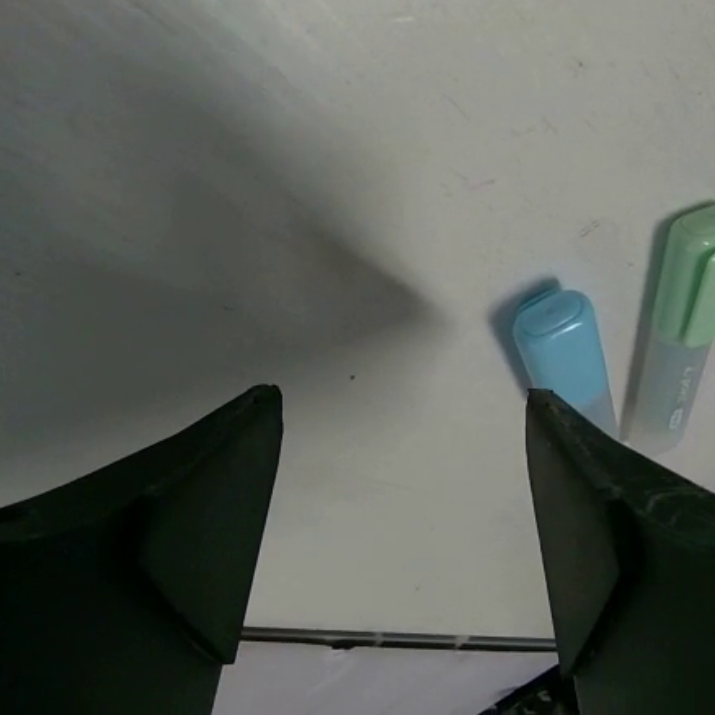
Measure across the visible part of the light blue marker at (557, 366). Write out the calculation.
Real size ≈ 2.5 cm
Edges: (527, 375), (604, 355)
Size in the image = sqrt((604 - 527)^2 + (375 - 355)^2) = 80 px
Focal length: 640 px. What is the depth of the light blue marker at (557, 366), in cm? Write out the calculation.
Depth = focal length * real size / size in the image = 640 * 2.5 / 80 = 20.0 cm
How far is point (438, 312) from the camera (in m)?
0.178
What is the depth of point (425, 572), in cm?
28.3
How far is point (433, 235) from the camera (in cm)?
16.0
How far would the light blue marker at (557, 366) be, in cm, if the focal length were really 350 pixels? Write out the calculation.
Depth = focal length * real size / size in the image = 350 * 2.5 / 80 = 10.9 cm
